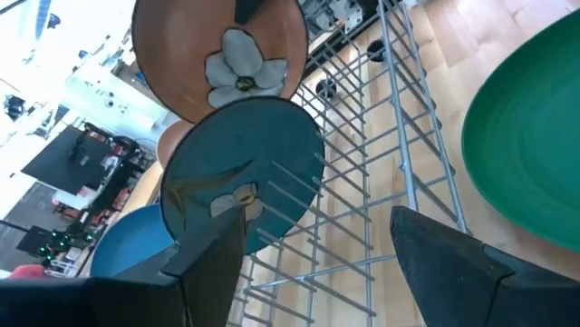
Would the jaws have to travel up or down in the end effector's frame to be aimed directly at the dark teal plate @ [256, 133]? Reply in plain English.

You'd move down.

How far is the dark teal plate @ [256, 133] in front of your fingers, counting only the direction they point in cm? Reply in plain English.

Looks like 22.1 centimetres.

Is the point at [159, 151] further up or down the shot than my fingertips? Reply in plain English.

The point at [159, 151] is further up in the shot.

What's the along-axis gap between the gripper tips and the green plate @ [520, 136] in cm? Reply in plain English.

Approximately 18.2 centimetres.

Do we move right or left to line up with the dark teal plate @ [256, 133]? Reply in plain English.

That's left.

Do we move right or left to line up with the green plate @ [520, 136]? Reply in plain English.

From what I can see, right.

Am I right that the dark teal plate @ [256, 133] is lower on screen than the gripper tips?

No.

